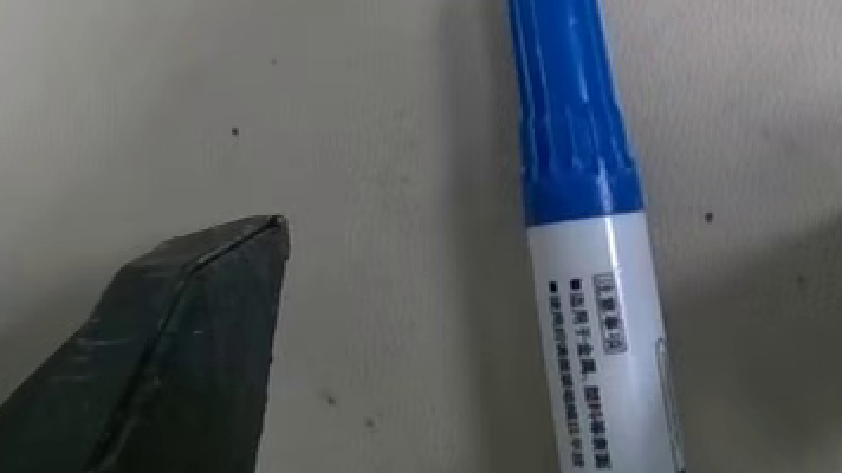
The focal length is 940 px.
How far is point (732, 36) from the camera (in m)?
0.112
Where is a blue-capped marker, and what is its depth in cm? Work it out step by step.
Pixel: (597, 344)
Edges: (539, 331), (661, 313)
Size in pixels = √((661 − 539)² + (331 − 313)²) = 123 px
Physical size ≈ 1.3 cm
Depth = focal length × physical size ÷ size in pixels = 940 × 1.3 ÷ 123 = 9.9 cm
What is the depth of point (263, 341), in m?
0.092
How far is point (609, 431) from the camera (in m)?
0.095
